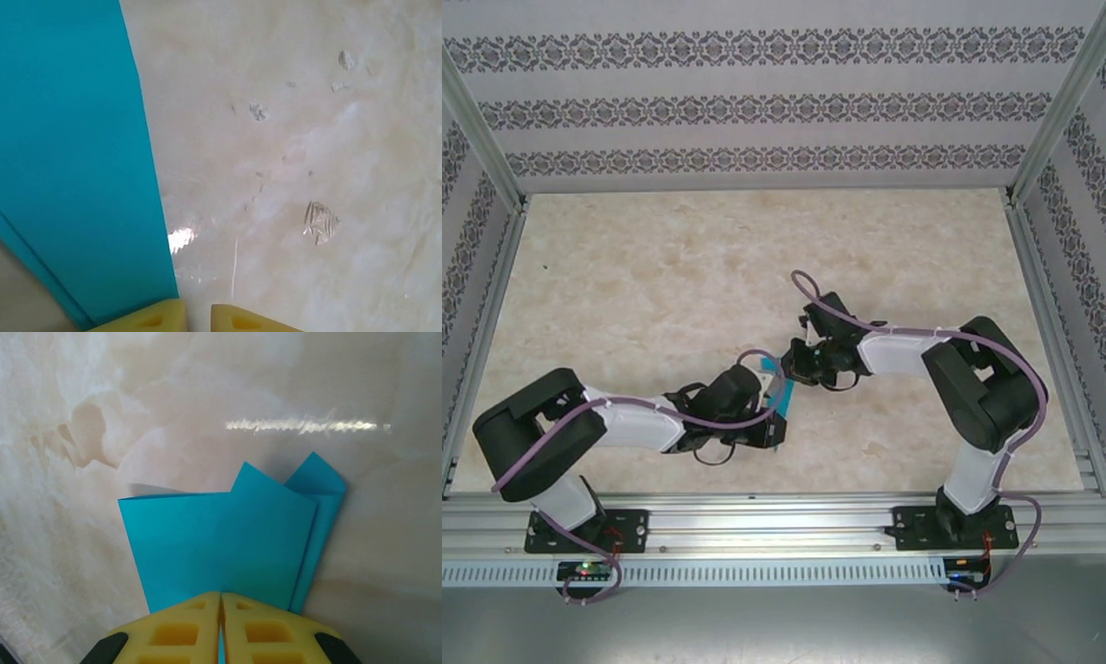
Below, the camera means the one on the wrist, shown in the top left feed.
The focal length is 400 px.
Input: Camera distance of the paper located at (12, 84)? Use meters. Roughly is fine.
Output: The paper located at (12, 84) sits about 0.07m away.
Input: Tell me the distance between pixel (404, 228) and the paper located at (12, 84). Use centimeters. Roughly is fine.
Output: The distance is about 15cm.
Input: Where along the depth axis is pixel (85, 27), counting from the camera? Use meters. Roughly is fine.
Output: The camera is 0.08m from pixel (85, 27).
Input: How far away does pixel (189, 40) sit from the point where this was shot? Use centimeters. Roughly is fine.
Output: Depth: 10cm.
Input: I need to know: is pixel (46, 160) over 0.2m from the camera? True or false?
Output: false
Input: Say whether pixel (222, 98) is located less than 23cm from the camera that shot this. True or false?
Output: true
